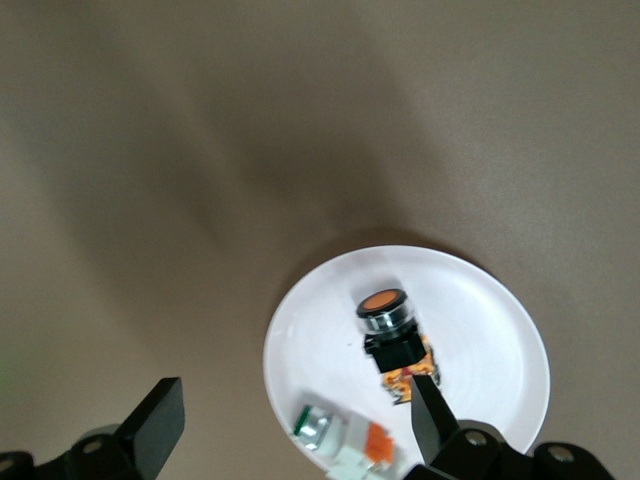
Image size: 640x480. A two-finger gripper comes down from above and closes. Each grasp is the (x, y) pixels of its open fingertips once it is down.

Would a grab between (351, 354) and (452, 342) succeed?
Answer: Yes

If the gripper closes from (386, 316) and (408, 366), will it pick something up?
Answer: No

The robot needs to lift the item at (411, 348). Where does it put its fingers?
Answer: [[356, 352], [440, 329]]

